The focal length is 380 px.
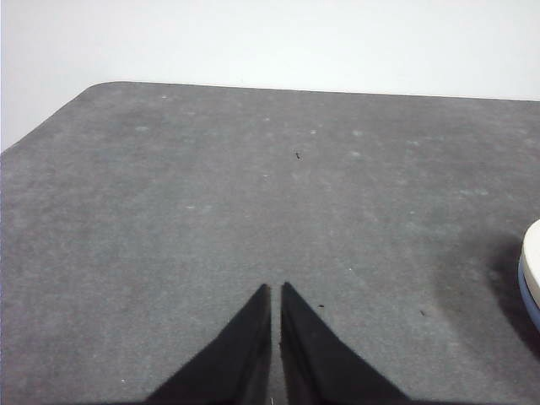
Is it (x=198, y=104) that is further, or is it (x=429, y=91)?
(x=429, y=91)

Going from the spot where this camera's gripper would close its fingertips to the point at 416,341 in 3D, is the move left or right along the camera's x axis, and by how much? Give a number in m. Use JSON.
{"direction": "right", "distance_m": 0.092}

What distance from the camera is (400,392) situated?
0.226ft

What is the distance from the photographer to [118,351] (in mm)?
238

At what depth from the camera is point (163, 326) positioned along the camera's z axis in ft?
0.836

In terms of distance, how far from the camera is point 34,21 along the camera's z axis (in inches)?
24.99

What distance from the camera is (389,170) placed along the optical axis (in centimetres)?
46.4

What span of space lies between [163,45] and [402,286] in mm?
579

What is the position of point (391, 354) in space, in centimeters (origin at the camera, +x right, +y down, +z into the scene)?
(7.4, 9.7, 24.6)

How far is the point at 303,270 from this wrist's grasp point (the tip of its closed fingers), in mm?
187

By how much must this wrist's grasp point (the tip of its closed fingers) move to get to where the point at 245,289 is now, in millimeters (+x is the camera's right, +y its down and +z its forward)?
(-24, 35, 163)

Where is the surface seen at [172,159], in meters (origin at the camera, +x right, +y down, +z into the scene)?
(-0.123, -0.051, 0.454)

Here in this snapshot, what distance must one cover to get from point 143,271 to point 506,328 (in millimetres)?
268

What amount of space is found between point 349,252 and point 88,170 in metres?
0.297

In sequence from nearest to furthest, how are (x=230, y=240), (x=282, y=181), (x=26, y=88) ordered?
1. (x=230, y=240)
2. (x=282, y=181)
3. (x=26, y=88)

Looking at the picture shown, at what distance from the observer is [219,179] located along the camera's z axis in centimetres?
42.3

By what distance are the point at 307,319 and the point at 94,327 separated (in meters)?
0.207

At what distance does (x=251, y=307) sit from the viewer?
0.104m

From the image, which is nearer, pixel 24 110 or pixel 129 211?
pixel 129 211

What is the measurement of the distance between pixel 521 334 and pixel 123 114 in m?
0.543

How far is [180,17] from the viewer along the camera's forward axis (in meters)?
0.644

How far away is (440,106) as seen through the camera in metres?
0.678

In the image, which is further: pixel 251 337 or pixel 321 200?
pixel 321 200

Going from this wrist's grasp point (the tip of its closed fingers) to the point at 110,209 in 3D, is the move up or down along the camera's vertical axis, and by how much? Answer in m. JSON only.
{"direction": "up", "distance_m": 0.023}

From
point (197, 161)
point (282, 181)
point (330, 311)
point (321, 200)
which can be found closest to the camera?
point (330, 311)

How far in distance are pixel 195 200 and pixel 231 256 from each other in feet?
0.306

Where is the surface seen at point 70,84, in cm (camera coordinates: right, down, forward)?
(-37.0, -21.3, 69.3)
